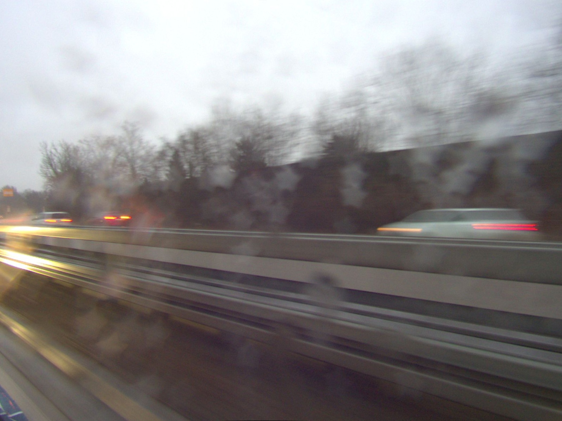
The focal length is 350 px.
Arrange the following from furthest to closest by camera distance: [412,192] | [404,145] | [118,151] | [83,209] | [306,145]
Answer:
[83,209] → [118,151] → [306,145] → [404,145] → [412,192]

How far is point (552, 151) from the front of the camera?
62.9ft

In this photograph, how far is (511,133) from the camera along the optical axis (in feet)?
58.8

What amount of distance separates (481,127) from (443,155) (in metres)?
3.45

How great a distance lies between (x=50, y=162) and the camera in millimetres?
67445

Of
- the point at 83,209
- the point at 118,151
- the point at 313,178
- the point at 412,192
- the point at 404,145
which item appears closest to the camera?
the point at 412,192

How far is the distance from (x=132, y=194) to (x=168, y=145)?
377 inches

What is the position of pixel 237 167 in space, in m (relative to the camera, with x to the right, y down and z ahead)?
(-3.88, -3.75, 30.89)

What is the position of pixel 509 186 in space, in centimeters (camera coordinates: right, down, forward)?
(1242, -126, 1971)

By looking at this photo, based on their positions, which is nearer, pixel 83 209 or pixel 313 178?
pixel 313 178

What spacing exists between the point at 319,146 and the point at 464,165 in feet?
32.0

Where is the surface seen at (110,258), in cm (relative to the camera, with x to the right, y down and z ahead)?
(-542, 149, 1090)

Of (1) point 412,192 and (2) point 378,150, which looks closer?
(1) point 412,192

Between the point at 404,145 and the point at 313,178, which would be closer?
the point at 404,145

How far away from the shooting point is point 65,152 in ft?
186

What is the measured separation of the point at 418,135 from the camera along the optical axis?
61.3 feet

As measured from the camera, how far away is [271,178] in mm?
26696

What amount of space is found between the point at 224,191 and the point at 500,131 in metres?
21.5

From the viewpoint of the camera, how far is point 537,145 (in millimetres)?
19552

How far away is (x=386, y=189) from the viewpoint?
2028cm

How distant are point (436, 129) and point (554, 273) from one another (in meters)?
22.3

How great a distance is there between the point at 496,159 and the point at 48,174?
72.3m

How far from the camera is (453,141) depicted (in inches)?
717
